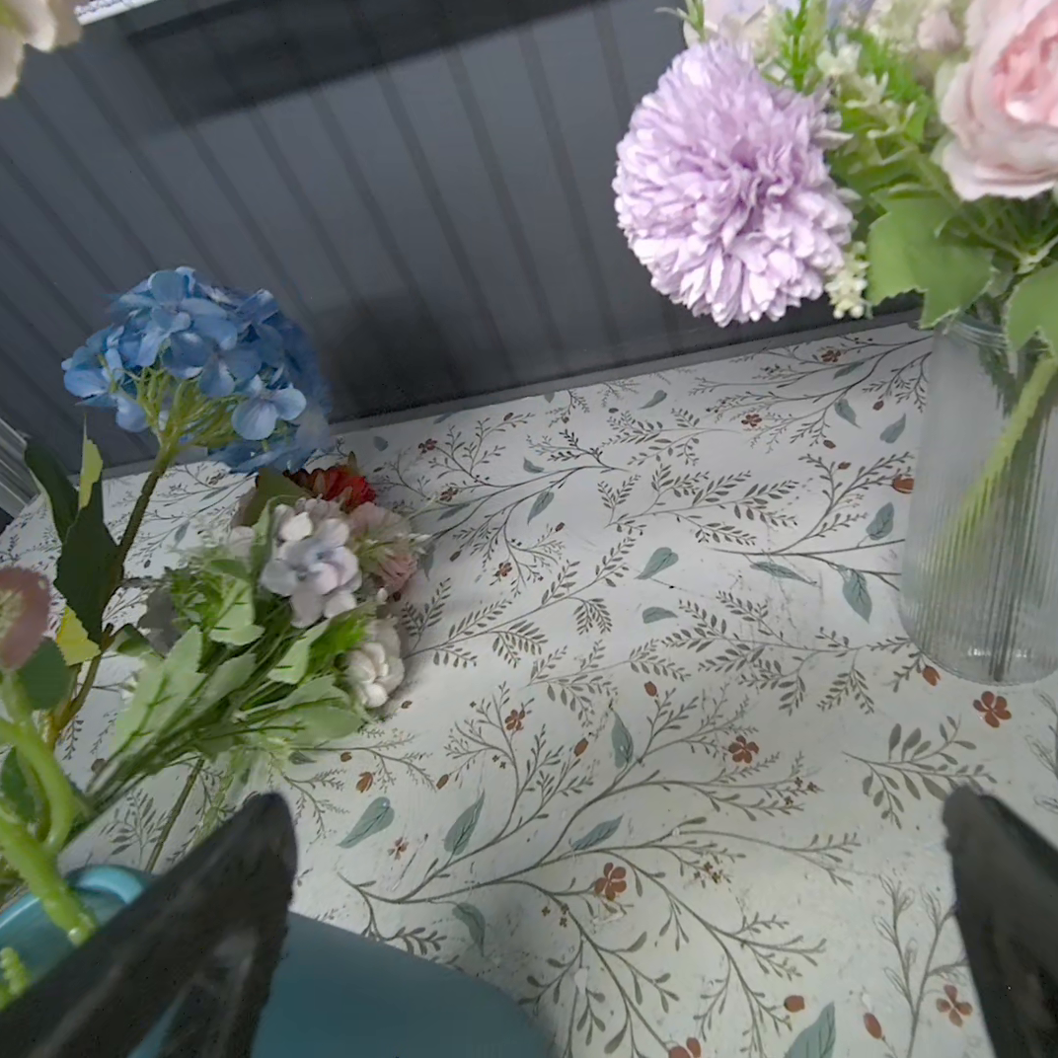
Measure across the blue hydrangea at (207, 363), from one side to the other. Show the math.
Actual span ≈ 9.9 cm
Edge pixels: (178, 446), (233, 291)
Apparent span = √((233 − 178)² + (446 − 291)²) = 164 px
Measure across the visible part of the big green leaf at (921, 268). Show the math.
Actual span ≈ 3.2 cm
Edge pixels: (882, 216), (954, 312)
Apparent span = √((954 − 882)² + (312 − 216)²) = 120 px
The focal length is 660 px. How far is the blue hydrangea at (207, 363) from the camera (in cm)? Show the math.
Depth = focal length × actual span ÷ apparent span = 660 × 9.9 ÷ 164 = 39.8 cm
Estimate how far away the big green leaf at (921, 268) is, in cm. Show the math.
Depth = focal length × actual span ÷ apparent span = 660 × 3.2 ÷ 120 = 17.6 cm
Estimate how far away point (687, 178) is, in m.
0.154
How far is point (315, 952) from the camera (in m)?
0.189
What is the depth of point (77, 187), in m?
0.563
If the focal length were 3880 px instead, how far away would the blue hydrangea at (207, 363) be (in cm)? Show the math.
Depth = focal length × actual span ÷ apparent span = 3880 × 9.9 ÷ 164 = 234.2 cm
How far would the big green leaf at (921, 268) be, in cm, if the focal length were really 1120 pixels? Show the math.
Depth = focal length × actual span ÷ apparent span = 1120 × 3.2 ÷ 120 = 29.9 cm
